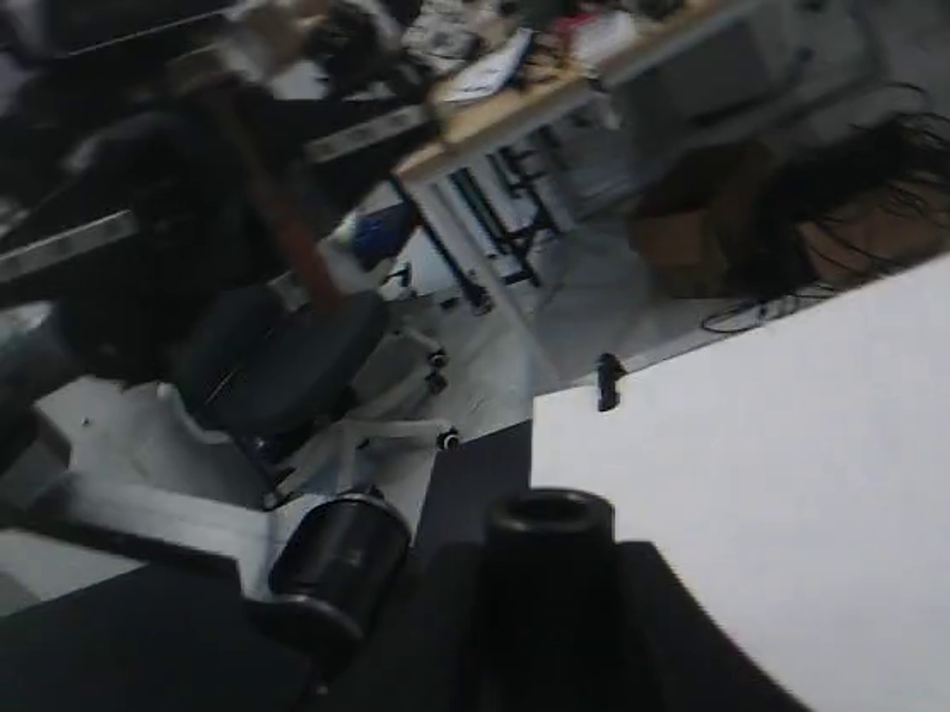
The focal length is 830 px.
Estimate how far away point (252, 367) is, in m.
2.346
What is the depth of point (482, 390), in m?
2.500
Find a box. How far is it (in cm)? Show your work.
Location: (689, 226)
Opposite edges: (674, 296), (713, 148)
Apparent size = √((713 − 674)² + (296 − 148)²) = 153 px
True size ≈ 41.5 cm
Depth = focal length × true size ÷ apparent size = 830 × 41.5 ÷ 153 = 225.1 cm
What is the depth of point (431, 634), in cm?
8.9
